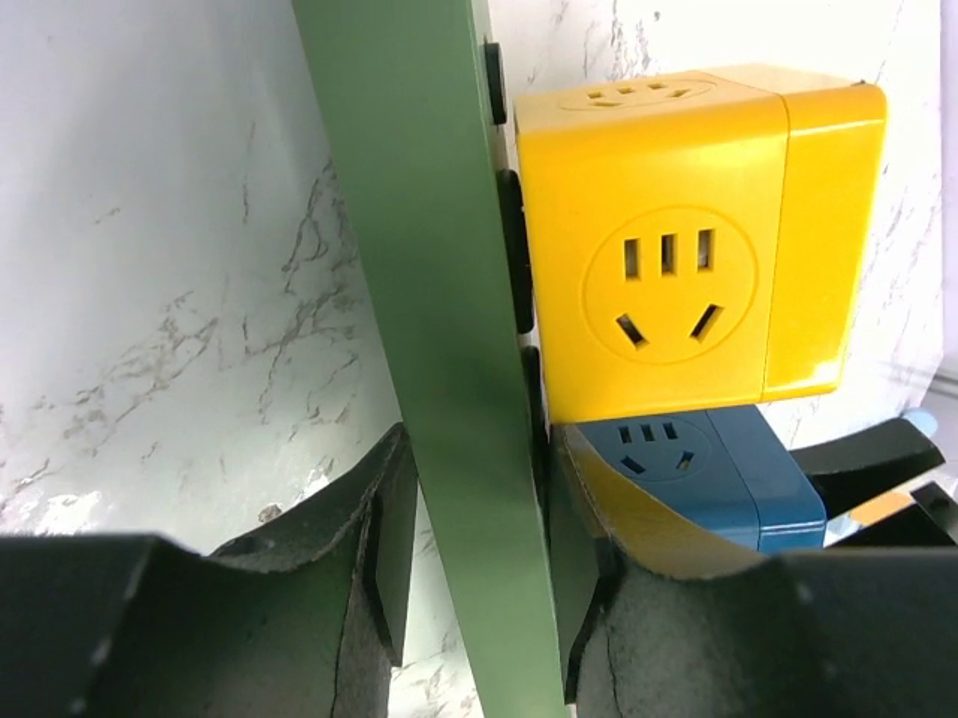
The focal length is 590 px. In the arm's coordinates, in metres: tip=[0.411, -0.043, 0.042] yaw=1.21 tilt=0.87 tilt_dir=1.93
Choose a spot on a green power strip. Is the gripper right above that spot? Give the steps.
Green power strip: at (427, 299)
Spot straight below the gripper: (481, 434)
Offset right in the picture ~ -0.022 m
Offset up in the picture ~ 0.041 m
Picture right, in the arm's axes = (cos(yaw), sin(yaw)) = (cos(1.21), sin(1.21)) = (0.353, 0.936)
Picture up, in the arm's axes = (-sin(yaw), cos(yaw)) = (-0.936, 0.353)
Move = offset right * picture right + offset up * picture up = -0.022 * (0.353, 0.936) + 0.041 * (-0.936, 0.353) = (-0.046, -0.006) m
Goal = tip + move = (0.411, -0.043) + (-0.046, -0.006) = (0.365, -0.049) m
Length of the move = sqrt((-0.046)**2 + (-0.006)**2) = 0.046 m
Lined up (within 0.02 m)? 0.046 >= 0.02, so no
